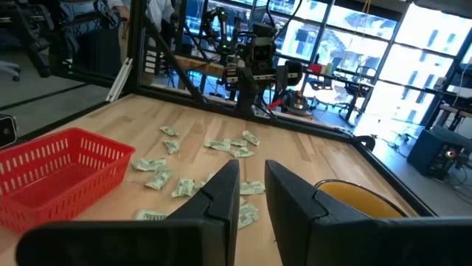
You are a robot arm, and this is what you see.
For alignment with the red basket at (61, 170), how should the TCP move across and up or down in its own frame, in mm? 263 left; 119 down
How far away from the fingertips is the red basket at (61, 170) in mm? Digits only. 356
